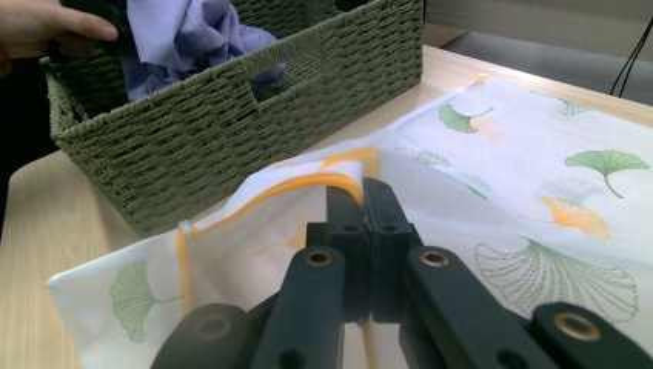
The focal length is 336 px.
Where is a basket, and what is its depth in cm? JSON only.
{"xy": [231, 139], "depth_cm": 31.3}
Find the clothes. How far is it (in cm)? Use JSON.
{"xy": [185, 36], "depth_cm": 35.0}
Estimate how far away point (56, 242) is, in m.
0.336
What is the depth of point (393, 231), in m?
0.078
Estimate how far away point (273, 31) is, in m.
0.550
